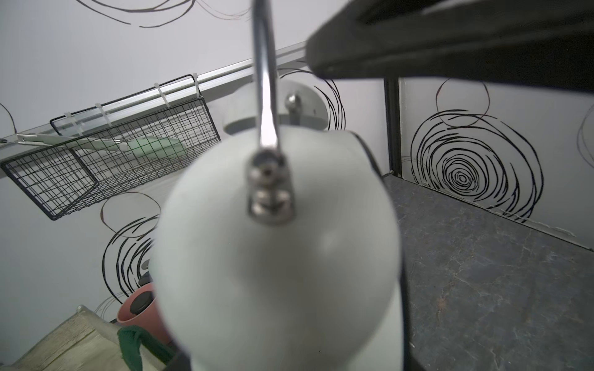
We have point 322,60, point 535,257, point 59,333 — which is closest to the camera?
point 322,60

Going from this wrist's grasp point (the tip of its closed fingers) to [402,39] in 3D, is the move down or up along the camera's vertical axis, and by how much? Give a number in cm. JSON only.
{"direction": "up", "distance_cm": 8.9}

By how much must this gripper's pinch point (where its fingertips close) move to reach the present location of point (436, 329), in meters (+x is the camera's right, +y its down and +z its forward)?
(0.218, 0.154, 0.223)

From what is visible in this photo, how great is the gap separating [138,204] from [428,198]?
753 millimetres

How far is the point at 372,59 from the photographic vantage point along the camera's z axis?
61 mm

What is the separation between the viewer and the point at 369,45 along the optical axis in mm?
62

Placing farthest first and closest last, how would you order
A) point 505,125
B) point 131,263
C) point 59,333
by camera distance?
point 131,263, point 505,125, point 59,333

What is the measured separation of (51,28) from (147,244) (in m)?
0.45

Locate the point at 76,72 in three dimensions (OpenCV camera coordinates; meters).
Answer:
(-0.414, -0.204, 0.392)

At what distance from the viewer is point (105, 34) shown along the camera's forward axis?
38.9 cm

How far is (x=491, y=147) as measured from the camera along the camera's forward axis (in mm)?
473

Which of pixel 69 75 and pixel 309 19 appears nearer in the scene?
pixel 69 75

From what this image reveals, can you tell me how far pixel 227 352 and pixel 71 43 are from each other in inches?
22.94

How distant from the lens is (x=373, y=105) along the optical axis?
2.156 ft

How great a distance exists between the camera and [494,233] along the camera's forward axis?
42.2 centimetres

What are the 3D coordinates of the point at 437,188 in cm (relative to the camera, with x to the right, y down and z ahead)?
(44.5, 0.3, 64.7)

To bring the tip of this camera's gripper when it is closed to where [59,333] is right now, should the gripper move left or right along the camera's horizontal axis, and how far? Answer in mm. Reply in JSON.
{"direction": "left", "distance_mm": 268}

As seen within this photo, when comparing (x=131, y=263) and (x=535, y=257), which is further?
(x=131, y=263)

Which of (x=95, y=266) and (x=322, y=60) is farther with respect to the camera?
(x=95, y=266)

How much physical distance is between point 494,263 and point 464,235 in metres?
0.07

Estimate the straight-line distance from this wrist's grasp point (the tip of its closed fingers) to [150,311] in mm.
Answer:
432

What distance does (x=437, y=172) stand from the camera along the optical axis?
0.62 metres

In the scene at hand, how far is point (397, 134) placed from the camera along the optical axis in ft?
2.28

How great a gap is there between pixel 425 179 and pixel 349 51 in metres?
0.73

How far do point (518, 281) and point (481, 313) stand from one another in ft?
0.30

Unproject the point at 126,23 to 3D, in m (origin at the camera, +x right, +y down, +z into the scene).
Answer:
(-0.322, -0.294, 0.394)

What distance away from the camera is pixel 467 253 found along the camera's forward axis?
404 millimetres
